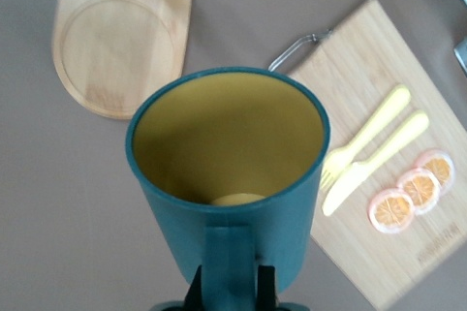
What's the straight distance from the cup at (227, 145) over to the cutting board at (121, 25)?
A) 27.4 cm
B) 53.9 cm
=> A
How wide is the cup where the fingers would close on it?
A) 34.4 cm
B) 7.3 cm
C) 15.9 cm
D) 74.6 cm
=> B
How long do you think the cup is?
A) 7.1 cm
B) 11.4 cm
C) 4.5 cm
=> B
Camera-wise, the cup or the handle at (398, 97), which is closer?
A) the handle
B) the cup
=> B
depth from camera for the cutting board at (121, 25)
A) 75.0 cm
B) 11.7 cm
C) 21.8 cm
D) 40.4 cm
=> D
